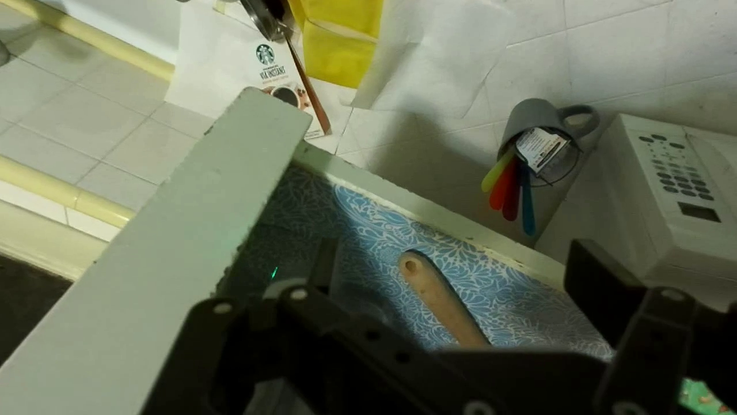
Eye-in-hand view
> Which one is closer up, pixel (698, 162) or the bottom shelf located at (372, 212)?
bottom shelf located at (372, 212)
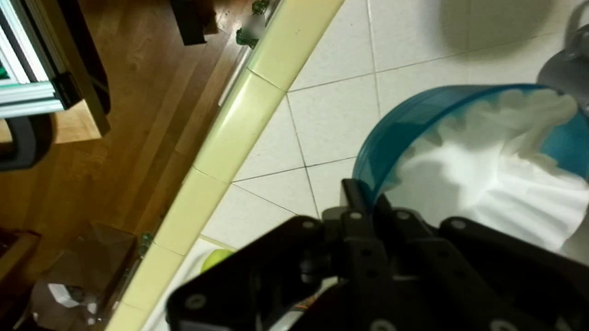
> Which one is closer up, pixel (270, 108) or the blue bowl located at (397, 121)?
blue bowl located at (397, 121)
